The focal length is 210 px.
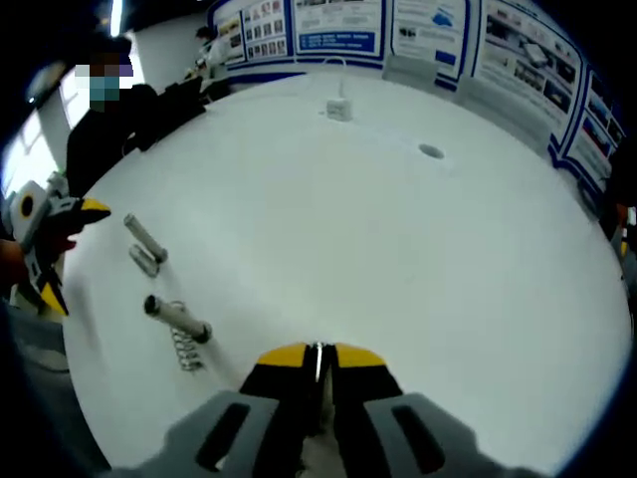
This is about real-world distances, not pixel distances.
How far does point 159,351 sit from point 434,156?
38.7cm

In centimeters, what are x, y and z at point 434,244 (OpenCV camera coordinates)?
(9.8, -0.1, 16.5)

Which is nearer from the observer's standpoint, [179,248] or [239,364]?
[239,364]

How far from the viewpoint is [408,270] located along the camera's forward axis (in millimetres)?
151

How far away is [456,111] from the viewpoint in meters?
0.461

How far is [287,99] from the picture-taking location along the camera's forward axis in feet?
1.410

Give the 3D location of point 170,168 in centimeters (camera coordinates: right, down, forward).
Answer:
(-24.9, -12.7, 26.2)

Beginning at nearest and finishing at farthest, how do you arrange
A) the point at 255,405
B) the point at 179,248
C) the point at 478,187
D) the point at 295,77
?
the point at 255,405, the point at 179,248, the point at 478,187, the point at 295,77

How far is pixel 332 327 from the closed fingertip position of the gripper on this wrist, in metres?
0.010

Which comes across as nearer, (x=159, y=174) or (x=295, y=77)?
(x=159, y=174)

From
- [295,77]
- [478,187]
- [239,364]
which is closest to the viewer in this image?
[239,364]

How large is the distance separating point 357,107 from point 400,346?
445 millimetres

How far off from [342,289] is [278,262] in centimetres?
5.3

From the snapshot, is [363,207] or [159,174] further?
[159,174]

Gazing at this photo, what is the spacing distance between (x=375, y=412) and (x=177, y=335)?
0.476 feet

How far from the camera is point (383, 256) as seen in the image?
0.159 meters

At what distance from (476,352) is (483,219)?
5.78 inches

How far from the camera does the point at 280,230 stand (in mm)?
176

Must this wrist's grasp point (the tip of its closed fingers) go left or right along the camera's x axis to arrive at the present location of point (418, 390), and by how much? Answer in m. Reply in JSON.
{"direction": "right", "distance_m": 0.057}

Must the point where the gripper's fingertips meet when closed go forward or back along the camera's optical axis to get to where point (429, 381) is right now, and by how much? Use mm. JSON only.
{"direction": "back", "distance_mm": 23}

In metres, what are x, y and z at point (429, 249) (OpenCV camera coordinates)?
(0.091, 0.003, 0.162)

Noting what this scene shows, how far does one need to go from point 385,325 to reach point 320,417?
0.074 metres

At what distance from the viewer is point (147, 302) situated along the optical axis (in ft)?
0.252

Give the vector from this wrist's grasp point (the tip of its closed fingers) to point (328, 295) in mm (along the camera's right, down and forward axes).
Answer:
(1, -28, 17)

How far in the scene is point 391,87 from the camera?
562mm

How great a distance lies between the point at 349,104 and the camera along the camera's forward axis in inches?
11.60

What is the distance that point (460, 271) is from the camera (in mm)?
148
